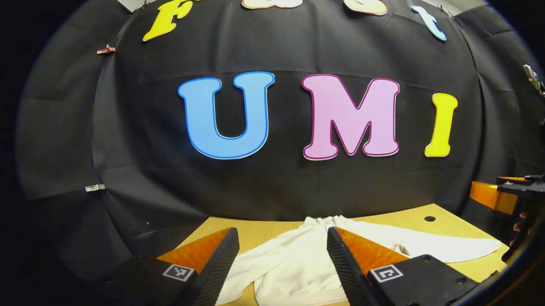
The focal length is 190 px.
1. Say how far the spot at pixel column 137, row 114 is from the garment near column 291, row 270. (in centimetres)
Roughly 82.1 cm.
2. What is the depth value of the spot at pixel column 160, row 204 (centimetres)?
Roughly 67.2 cm.
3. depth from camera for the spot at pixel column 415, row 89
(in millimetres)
Roughly 450 mm.
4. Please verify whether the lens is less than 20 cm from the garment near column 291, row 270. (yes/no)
No.
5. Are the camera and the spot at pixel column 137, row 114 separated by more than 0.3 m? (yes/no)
Yes.
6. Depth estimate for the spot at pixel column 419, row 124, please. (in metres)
Roughly 0.481 m.
